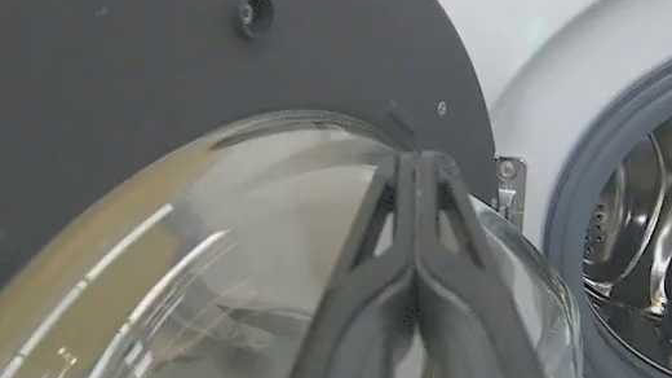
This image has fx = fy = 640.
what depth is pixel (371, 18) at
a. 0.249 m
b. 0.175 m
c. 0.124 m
a
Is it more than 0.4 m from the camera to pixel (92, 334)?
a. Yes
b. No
b
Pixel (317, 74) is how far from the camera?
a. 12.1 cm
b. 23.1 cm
b
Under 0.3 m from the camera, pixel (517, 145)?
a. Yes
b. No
b
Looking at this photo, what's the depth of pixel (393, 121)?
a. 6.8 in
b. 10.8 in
b
